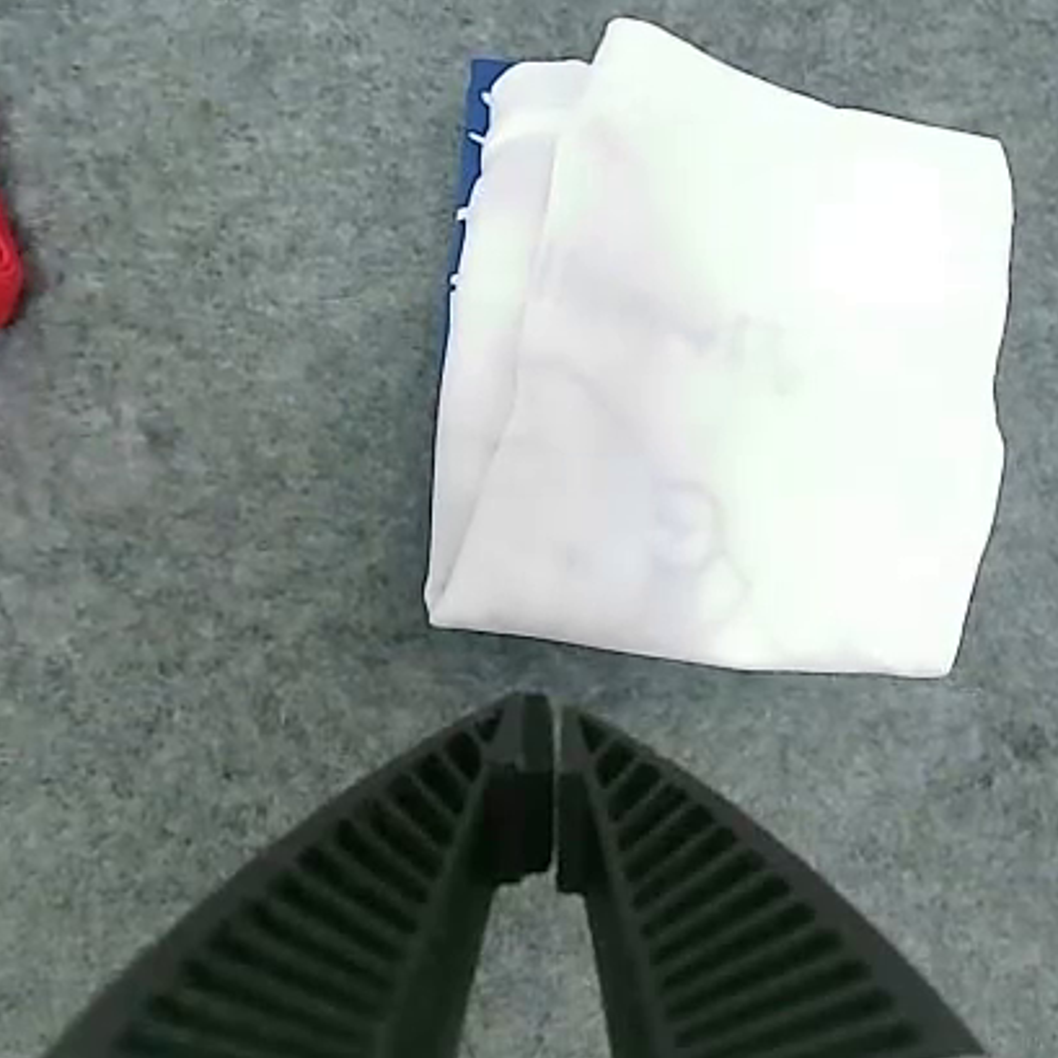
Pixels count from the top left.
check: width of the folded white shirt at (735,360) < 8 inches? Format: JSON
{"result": true}
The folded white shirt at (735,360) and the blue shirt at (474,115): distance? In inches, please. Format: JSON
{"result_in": 4.6}
